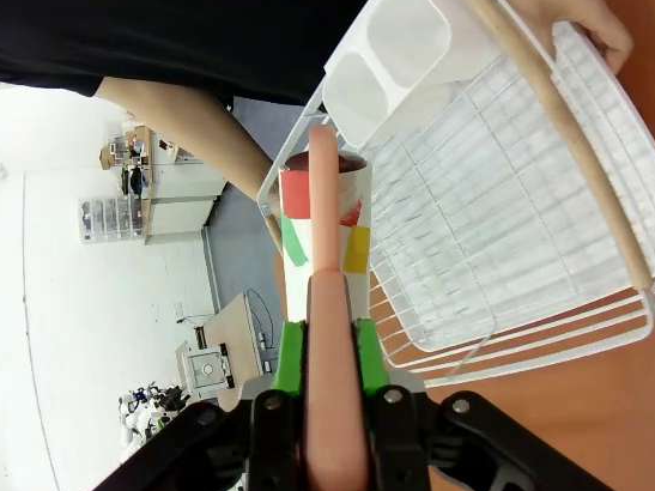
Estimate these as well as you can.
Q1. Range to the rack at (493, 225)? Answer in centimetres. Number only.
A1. 49

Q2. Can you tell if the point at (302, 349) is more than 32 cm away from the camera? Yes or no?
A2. no

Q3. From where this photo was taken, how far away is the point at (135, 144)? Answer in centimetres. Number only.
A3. 510

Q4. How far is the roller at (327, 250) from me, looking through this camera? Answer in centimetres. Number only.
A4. 17

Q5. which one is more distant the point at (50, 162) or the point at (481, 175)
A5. point at (50, 162)

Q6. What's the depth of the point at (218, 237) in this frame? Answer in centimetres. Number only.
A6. 540

